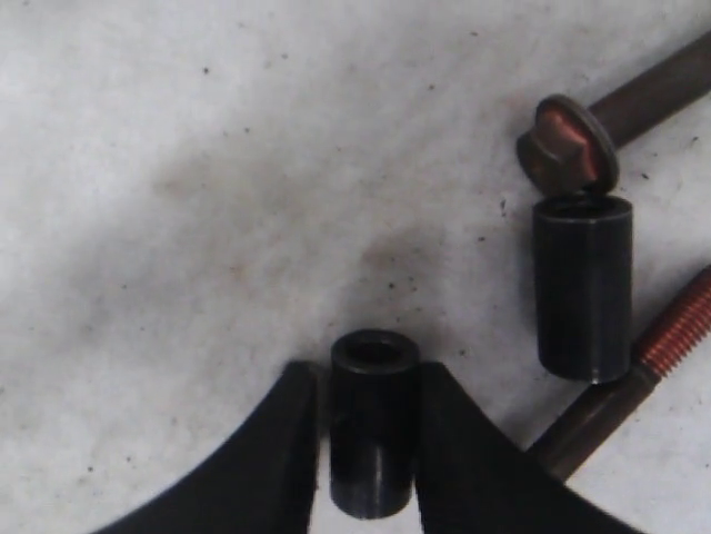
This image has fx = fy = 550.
What's the depth of the spot at pixel 209,80 in this frame (centimeters)? Leave out the unit.
9.7
How far into the scene is the spot at pixel 310,167, counting from the camera (centimeters)? Leave out the unit.
10.3
Can you tell how far the spot at pixel 670,28 is from the camera (centimeters)? Leave out the unit.
10.5
How far away from the viewer does the spot at pixel 44,405 sit (centimeters)? Leave out the unit.
11.1
Distance of the spot at pixel 341,278 from the lens (centimeters)? Leave out the unit.
11.1
